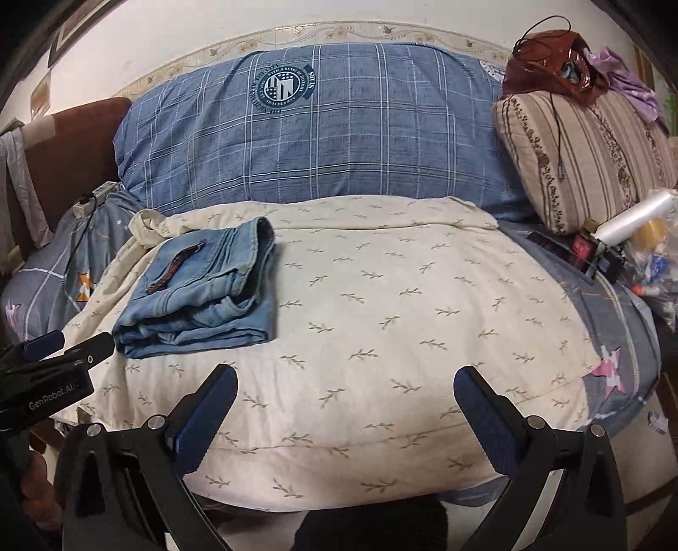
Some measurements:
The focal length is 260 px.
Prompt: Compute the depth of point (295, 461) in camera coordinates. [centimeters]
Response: Point (295, 461) sits about 17.9 cm away.

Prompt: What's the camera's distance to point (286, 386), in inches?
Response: Point (286, 386) sits about 9.1 in away.

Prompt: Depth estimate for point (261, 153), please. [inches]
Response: Point (261, 153) sits about 20.4 in away.

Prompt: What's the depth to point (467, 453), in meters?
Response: Roughly 0.169 m from the viewpoint.

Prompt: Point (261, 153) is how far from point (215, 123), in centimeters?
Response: 15.7 cm

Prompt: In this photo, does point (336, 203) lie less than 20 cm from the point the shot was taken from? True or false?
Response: false

